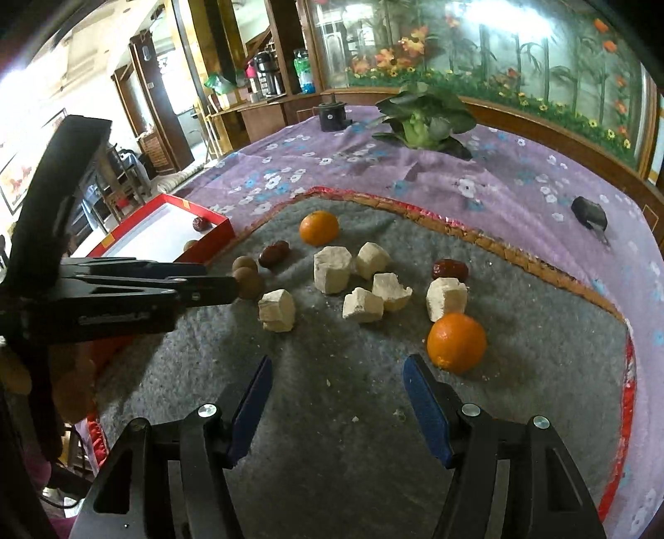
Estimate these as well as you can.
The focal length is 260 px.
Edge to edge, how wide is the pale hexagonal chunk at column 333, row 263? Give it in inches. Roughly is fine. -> Just about 1 inch.
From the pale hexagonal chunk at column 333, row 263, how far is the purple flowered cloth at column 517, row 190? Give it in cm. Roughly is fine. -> Somewhere around 29 centimeters.
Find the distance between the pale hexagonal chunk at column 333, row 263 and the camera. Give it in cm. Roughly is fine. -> 17 centimeters or so.
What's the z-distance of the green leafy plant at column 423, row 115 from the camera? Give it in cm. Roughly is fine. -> The camera is 29 centimeters from the green leafy plant at column 423, row 115.
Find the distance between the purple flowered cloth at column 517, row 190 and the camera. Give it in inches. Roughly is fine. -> The camera is 10 inches from the purple flowered cloth at column 517, row 190.
